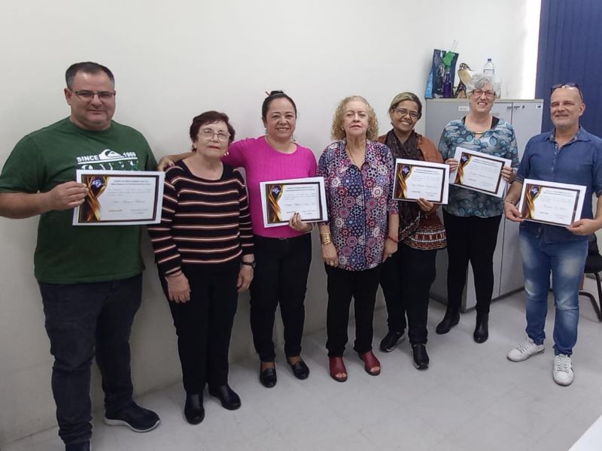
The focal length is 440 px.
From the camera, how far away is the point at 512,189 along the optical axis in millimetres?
2382

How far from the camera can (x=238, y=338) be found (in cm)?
263

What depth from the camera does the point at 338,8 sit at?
8.61ft

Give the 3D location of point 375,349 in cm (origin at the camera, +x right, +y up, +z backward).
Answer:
(46, -76, -270)

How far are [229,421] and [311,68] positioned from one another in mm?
1939

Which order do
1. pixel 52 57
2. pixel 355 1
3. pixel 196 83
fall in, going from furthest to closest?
pixel 355 1
pixel 196 83
pixel 52 57

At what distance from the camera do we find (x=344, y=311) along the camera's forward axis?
7.68ft

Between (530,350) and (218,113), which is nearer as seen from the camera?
(218,113)

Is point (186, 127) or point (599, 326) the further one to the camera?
point (599, 326)

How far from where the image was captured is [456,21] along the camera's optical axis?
3238 mm

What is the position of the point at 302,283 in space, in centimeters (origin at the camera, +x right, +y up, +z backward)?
(1, -30, -229)

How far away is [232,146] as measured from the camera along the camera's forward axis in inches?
85.9

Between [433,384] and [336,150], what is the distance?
1.34 meters

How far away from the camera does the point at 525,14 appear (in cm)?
372

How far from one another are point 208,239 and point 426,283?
1263mm

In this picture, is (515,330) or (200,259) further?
(515,330)

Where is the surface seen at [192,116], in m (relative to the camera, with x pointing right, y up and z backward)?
(-0.54, 0.54, -2.21)

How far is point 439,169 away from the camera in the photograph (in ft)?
7.30

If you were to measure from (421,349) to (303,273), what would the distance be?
33.6 inches

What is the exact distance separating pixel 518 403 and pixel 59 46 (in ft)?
8.62

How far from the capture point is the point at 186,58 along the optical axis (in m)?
2.13

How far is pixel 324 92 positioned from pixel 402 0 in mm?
910

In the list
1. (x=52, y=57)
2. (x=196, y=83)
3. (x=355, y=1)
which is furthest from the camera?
(x=355, y=1)
